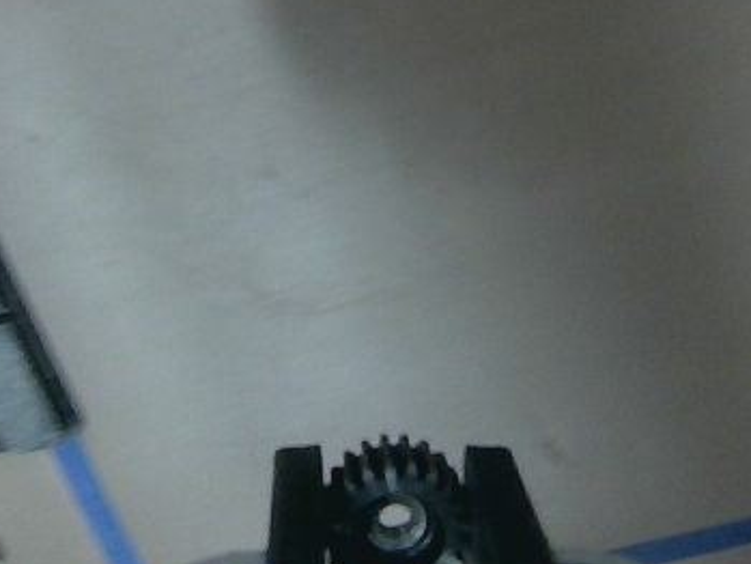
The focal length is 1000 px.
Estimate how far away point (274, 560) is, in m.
0.124
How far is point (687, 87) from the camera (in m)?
0.261
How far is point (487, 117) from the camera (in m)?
0.264
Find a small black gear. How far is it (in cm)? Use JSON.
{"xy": [392, 491], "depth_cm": 14.3}
